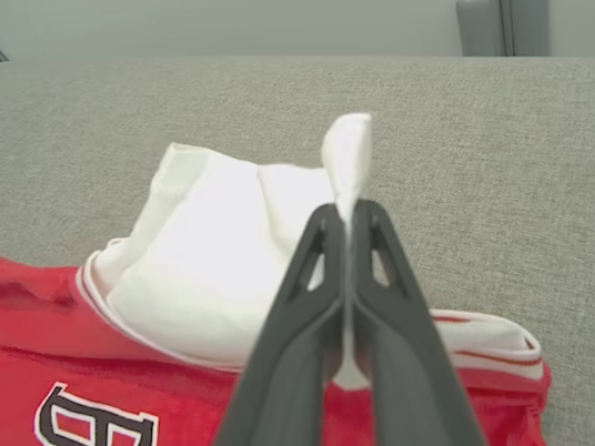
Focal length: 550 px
**Question:** Is the distance from the camera to the point at <138, 73> greater than the distance to the point at <2, 87>? True or false?
**Answer:** False

**Question:** What distance is the point at <275, 105> from the camera at in cm?
**Answer:** Approximately 35.1cm

**Question:** farther from camera: the point at <87, 161> or the point at <177, 62>?
**Answer:** The point at <177, 62>

**Question:** How far off is the point at <56, 335> from whoever took this picture in cm?
**Answer:** Approximately 26.5cm

**Question:** At what distance from the camera does the point at <26, 383> appear in cm?
**Answer:** Approximately 26.5cm

